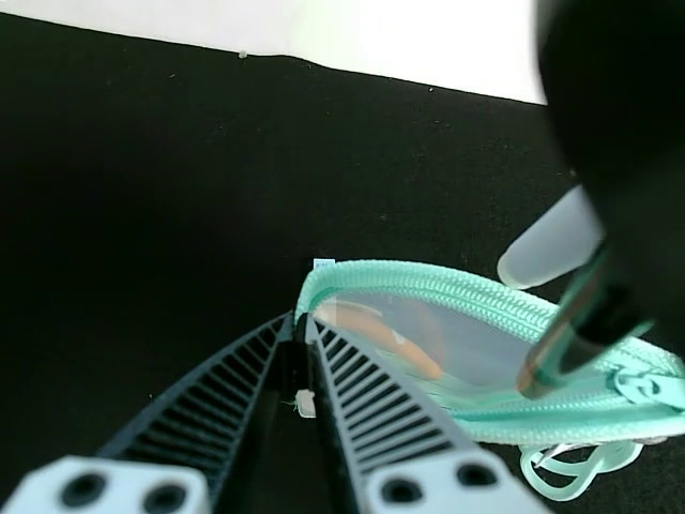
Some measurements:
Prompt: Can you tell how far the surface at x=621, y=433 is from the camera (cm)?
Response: 14.6 cm

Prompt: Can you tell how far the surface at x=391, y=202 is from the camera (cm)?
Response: 31.3 cm

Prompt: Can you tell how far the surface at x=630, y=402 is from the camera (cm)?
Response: 15.0 cm

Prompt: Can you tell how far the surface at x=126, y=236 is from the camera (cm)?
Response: 29.3 cm

